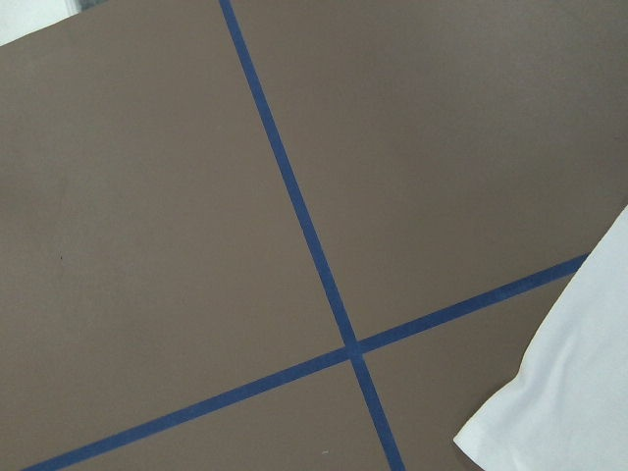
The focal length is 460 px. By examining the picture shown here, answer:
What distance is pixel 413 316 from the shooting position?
1.147 feet

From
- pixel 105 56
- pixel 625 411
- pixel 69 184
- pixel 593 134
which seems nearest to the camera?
pixel 625 411

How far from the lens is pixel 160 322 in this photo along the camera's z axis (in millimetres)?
370

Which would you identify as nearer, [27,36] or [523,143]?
[523,143]

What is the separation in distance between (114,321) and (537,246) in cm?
34.2

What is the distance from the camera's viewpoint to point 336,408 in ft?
1.115

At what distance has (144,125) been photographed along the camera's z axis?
41.6 cm

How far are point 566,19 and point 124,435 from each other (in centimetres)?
50.3

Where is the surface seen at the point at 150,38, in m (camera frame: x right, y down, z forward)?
(-0.157, -0.192, 0.438)

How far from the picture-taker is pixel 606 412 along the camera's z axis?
0.318 meters

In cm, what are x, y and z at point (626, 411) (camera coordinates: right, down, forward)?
(21.8, 12.1, 31.7)

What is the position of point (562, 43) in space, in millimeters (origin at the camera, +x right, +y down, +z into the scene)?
(212, -167, 389)

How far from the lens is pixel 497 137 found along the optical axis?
376mm

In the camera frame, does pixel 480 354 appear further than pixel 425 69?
No

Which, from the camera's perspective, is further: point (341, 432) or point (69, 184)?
point (69, 184)

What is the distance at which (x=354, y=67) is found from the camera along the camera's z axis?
0.406 metres

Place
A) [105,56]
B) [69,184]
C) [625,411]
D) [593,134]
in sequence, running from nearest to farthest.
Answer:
[625,411]
[593,134]
[69,184]
[105,56]

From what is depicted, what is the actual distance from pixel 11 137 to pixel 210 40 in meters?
0.209

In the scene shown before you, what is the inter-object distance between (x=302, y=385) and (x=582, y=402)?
0.200 m

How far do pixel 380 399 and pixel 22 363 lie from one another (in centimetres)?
29.3

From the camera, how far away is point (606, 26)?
1.274 ft

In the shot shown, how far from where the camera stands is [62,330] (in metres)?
0.378

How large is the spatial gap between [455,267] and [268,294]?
14.9 cm
